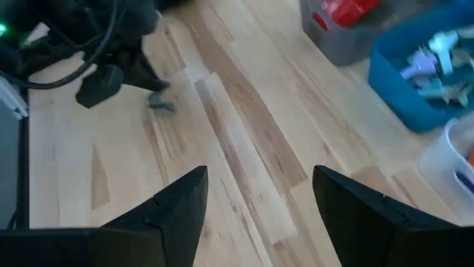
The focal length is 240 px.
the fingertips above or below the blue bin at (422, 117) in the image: Below.
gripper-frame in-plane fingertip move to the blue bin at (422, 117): 0.195 m to the right, 0.023 m down.
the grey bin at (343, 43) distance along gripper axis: 0.250 m.
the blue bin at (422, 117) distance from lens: 0.270 m.
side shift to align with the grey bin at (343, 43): 0.127 m to the right.
